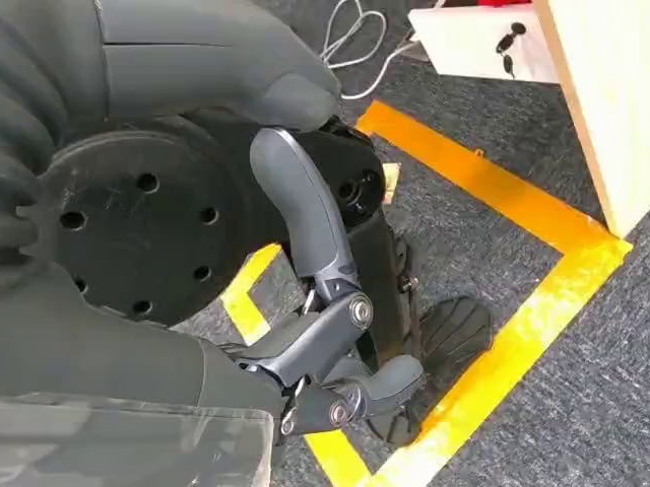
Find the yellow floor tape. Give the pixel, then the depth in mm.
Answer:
(507, 344), 599 mm

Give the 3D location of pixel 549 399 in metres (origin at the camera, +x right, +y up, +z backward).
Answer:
(0.284, -0.197, -0.541)

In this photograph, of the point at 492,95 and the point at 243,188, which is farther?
the point at 492,95

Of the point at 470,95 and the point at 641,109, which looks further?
the point at 470,95

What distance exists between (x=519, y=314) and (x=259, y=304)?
538 mm

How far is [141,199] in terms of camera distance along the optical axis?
7.53 inches

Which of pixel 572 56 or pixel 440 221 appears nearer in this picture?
pixel 572 56

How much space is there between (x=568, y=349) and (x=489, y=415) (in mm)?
134

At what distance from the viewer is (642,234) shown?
0.554 metres

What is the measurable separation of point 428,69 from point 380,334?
668 millimetres

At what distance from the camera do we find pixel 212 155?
0.669ft

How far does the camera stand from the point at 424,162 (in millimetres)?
826

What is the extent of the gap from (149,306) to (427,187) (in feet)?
2.136

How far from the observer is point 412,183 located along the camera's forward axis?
2.694 ft

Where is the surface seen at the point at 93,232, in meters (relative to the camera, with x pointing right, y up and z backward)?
(-0.097, 0.004, -0.187)

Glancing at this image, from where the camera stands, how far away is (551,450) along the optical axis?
0.516m

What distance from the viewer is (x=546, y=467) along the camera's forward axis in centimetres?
51.2

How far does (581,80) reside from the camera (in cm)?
34.6
